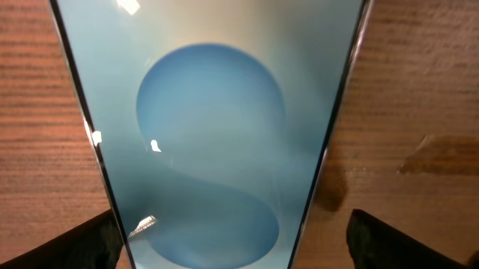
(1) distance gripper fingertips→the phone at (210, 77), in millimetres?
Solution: roughly 57 mm
